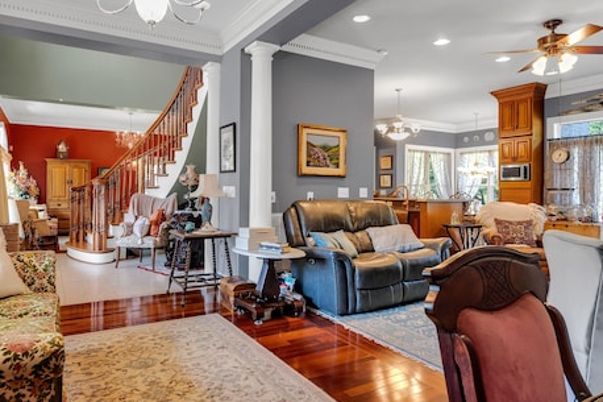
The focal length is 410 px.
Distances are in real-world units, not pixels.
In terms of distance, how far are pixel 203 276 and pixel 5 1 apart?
11.4ft

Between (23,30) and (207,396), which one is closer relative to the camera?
(207,396)

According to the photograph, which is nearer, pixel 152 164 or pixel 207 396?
pixel 207 396

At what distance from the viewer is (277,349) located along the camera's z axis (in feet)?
9.68

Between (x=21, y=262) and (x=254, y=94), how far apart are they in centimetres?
254

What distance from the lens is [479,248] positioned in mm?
1045

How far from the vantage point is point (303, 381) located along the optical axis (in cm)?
246

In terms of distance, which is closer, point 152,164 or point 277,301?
point 277,301

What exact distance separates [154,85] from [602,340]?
7.46 meters

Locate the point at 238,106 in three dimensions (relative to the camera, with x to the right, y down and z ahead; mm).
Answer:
(-689, -1039, 4353)

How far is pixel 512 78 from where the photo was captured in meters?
6.40

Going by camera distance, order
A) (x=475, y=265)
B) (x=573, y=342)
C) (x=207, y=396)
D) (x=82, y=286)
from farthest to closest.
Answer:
(x=82, y=286)
(x=207, y=396)
(x=573, y=342)
(x=475, y=265)

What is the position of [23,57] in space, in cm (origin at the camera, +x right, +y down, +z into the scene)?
(-453, -233, 626)

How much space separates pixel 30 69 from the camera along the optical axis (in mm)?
6312

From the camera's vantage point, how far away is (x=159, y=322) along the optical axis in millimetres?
3450

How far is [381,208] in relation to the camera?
15.9ft

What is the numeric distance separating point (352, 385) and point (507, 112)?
615 cm

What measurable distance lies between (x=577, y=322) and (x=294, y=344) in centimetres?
183

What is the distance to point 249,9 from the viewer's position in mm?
3912

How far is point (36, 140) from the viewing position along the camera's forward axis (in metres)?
10.2

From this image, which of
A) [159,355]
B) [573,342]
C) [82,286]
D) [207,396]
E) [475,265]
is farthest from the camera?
[82,286]

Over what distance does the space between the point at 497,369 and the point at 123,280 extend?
4.80 m

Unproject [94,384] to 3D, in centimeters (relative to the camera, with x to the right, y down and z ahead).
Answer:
(-119, 104, 235)
